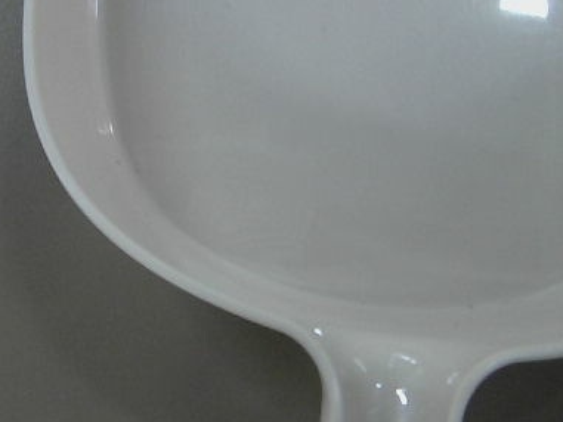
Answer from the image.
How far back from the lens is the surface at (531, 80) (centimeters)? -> 23.8 centimeters
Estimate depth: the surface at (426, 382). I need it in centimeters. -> 16.9 centimeters
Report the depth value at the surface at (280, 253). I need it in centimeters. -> 22.7 centimeters
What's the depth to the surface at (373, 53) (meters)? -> 0.240 meters
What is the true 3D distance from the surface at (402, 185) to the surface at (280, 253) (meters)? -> 0.046 meters
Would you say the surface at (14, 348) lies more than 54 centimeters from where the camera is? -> no
